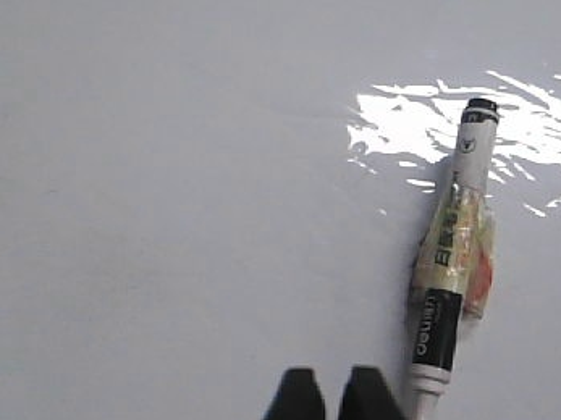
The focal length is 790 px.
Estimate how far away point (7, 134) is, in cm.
32.3
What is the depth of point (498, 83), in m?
0.36
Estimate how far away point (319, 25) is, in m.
0.36
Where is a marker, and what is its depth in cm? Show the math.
Pixel: (451, 267)
Edges: (414, 261), (494, 277)
Size in pixels = √((494 - 414)² + (277 - 261)²) = 82 px
True size ≈ 3.2 cm
Distance = focal length · true size / size in pixels = 790 · 3.2 / 82 = 30.8 cm
